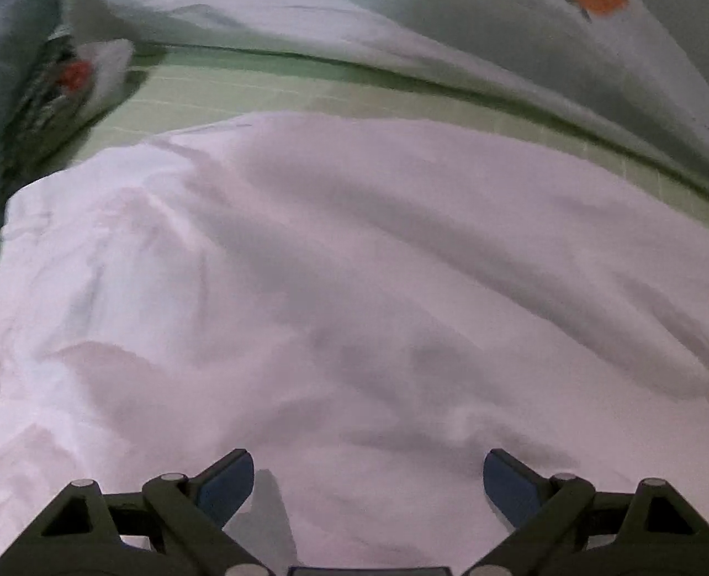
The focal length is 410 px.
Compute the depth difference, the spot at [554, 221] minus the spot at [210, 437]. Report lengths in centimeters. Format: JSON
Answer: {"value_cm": 8}
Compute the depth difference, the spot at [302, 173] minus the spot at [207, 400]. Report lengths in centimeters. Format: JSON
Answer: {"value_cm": 8}
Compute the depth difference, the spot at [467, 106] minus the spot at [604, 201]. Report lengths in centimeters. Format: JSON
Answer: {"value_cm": 6}
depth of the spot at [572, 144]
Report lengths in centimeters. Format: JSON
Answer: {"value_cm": 29}
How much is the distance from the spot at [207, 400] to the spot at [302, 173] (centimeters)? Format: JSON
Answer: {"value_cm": 15}
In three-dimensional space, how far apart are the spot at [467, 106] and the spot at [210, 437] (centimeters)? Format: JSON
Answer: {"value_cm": 30}
